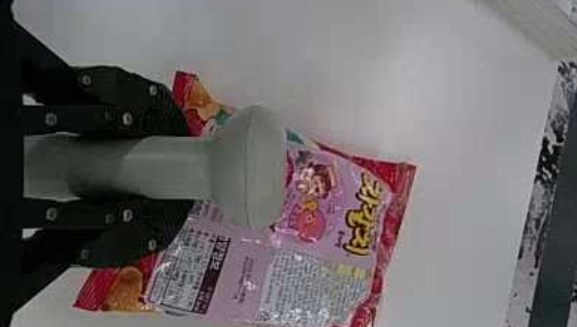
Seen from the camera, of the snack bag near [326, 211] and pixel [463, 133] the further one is pixel [463, 133].
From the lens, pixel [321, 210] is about 26.4 cm away.
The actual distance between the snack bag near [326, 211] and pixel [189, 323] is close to 14.7 cm.
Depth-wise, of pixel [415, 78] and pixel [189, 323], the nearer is pixel [189, 323].
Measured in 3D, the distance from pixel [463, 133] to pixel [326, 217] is 23.8 cm.
